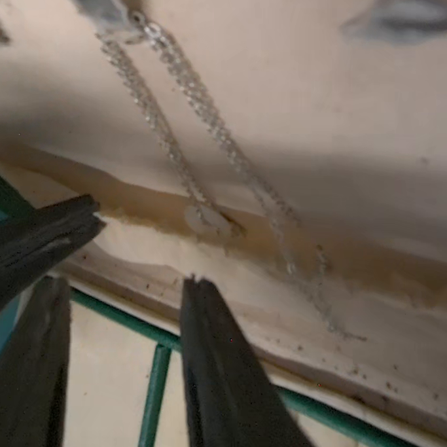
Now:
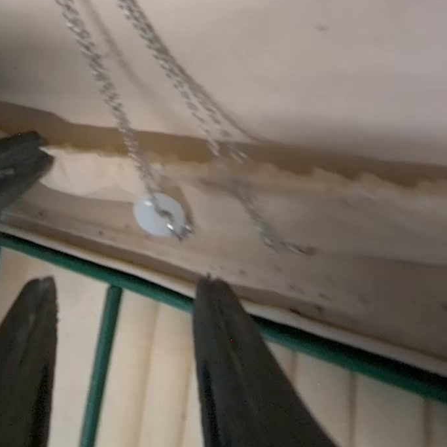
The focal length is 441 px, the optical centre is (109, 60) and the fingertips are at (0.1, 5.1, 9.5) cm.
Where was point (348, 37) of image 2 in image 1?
out of view
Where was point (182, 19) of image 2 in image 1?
[267, 132]
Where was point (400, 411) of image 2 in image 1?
out of view
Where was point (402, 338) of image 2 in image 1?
out of view
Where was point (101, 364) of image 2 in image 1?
[151, 415]
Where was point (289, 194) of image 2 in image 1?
[365, 301]
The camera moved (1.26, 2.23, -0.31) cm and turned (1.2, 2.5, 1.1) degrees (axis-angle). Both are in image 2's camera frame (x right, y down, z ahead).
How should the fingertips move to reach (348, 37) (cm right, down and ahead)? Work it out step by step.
Match in image 1: out of view, so can't triangulate
Depth by eye ≈ 8.2 cm
Right of the camera = (x - centre x) × depth / focal length = (348 - 109) × 8.2 / 441 = 4.4 cm
Down from the camera = (y - centre y) × depth / focal length = (37 - 60) × 8.2 / 441 = -0.4 cm
Offset = (right, down, depth) - fingertips = (4.4, -0.4, 8.2) - (0.1, 5.1, 9.5) = (4.3, -5.5, -1.3) cm
Between the fingers? no
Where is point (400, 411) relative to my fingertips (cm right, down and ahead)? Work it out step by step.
Match in image 1: out of view, so can't triangulate
Depth by eye ≈ 11.7 cm
Right of the camera ≈ 7.7 cm
Down from the camera ≈ 8.7 cm
Offset = (right, down, depth) - fingertips = (7.7, 8.7, 11.7) - (0.1, 5.1, 9.5) = (7.6, 3.6, 2.2) cm
Between the fingers? no
